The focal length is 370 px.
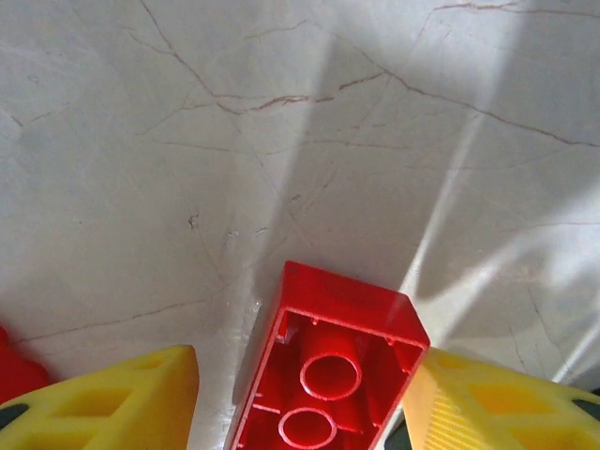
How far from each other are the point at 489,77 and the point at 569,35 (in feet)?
0.054

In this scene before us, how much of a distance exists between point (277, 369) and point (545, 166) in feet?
0.262

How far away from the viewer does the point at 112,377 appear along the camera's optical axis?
0.238 ft

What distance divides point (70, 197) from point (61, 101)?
0.073ft

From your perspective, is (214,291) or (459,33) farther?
(214,291)

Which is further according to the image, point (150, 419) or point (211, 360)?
point (211, 360)

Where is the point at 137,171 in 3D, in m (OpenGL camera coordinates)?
(-0.037, 0.013, -0.086)

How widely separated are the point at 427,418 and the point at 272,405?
0.034m

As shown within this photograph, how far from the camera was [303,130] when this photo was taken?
0.082m

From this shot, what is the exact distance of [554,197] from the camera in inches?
3.37

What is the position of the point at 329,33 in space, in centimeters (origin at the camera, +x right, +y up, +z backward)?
(0.7, 3.9, -7.5)

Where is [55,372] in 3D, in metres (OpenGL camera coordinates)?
(-0.071, -0.043, -0.108)

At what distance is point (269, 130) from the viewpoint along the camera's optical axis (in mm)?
82

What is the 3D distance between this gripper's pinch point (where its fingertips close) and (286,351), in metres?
0.005

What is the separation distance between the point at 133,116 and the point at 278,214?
0.039 meters

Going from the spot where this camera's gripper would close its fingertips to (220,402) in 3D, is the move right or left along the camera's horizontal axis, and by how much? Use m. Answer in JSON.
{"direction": "left", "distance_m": 0.023}

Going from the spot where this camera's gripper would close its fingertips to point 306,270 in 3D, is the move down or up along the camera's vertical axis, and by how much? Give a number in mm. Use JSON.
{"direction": "up", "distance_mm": 25}

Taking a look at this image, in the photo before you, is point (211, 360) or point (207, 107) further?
point (211, 360)

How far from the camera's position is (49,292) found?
98 mm

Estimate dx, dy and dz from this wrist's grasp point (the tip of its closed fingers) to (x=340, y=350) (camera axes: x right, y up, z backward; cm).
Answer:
(0.9, 0.9, 1.6)

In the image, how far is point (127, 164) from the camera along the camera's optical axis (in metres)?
0.085

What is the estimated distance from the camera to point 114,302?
9.9 centimetres

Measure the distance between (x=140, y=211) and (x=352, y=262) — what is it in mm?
54

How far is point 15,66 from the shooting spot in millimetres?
78

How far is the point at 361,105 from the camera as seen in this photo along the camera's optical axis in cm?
8.0
